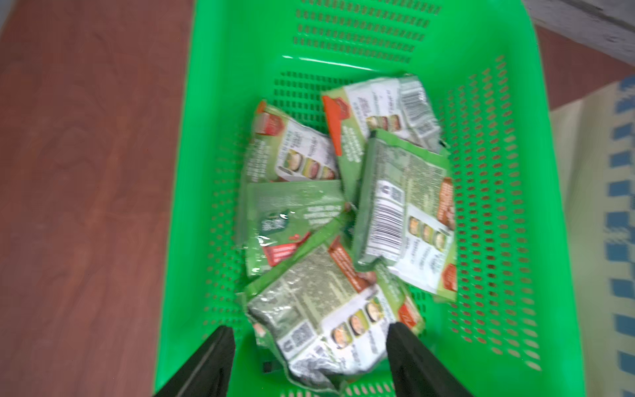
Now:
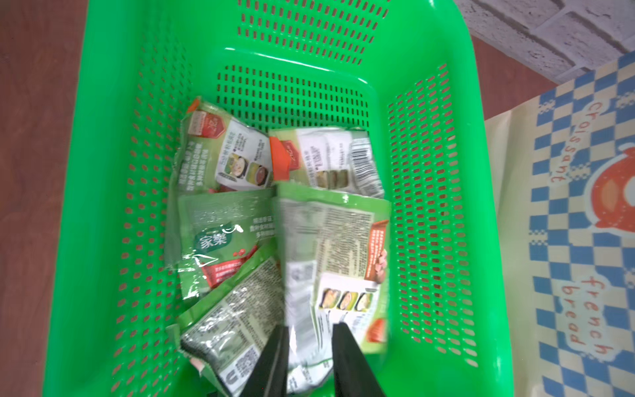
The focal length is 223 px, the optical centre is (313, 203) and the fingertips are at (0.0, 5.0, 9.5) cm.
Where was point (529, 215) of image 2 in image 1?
[605, 211]
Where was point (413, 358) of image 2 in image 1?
[464, 357]
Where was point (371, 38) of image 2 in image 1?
[421, 36]
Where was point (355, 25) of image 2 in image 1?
[405, 25]
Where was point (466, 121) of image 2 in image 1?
[528, 113]
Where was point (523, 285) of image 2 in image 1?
[597, 288]
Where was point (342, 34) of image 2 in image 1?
[391, 35]
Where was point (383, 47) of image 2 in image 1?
[435, 43]
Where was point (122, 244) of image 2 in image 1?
[210, 218]
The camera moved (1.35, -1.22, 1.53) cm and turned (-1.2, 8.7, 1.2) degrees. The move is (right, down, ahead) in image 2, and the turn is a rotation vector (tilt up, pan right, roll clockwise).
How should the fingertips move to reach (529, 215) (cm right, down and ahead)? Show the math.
In image 1: (605, 211)
Lens distortion: small
With the camera's turn undone = (605, 211) rotated by (1.2, -8.7, -1.2) degrees = (528, 201)
Shift in y = 201 - 215 = -14 px
Pixels from centre = 201 - 203 = -2 px
Depth = (focal length × move down - pixels from centre × move ahead) / shift = (223 × (-1.22) - (-2) × 1.53) / (-14) = (-272.06 - (-3.06)) / (-14) = -269 / (-14) = 19.2 cm
Right of the camera ≈ 18.8 cm
Down from the camera ≈ 1.0 cm
From the fingertips = (right, down, depth) - fingertips = (18.8, 1.0, 19.2) - (0.0, 5.0, 9.5) = (18.8, -4.0, 9.7) cm
Between the fingers? no
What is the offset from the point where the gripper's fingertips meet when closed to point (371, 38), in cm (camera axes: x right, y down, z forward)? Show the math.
In image 1: (421, 36)
Lens distortion: small
With the camera's turn undone = (421, 36) rotated by (1.2, -8.7, -1.2) degrees = (380, 37)
Shift in x = 380 - 371 = 9 px, too small to triangulate
Depth ≈ 22.5 cm
Right of the camera ≈ 5.9 cm
Down from the camera ≈ -15.6 cm
From the fingertips = (right, down, depth) - fingertips = (5.9, -15.6, 22.5) - (0.0, 5.0, 9.5) = (5.9, -20.6, 13.0) cm
Between the fingers? no
